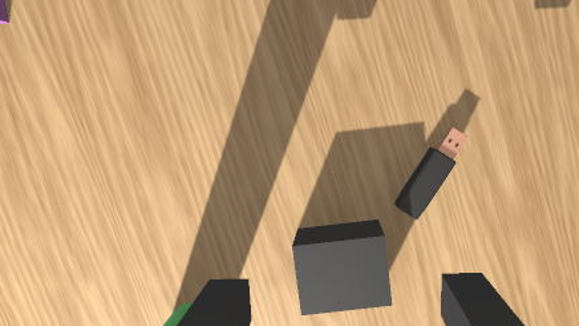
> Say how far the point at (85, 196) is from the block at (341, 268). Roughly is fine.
It's about 0.12 m.
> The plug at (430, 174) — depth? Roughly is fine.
Looks like 0.17 m.
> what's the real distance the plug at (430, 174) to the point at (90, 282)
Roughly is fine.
~0.17 m
